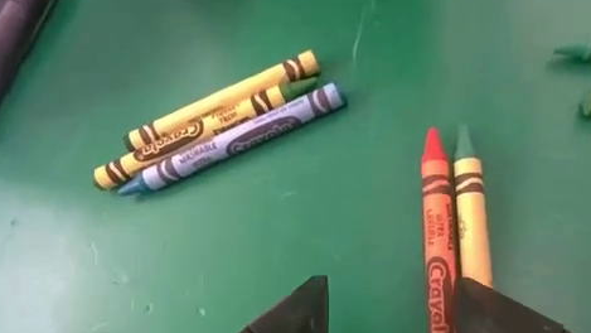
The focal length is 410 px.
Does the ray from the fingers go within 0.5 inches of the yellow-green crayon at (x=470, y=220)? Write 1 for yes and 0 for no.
0
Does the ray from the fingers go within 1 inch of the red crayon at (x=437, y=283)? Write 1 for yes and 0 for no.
1
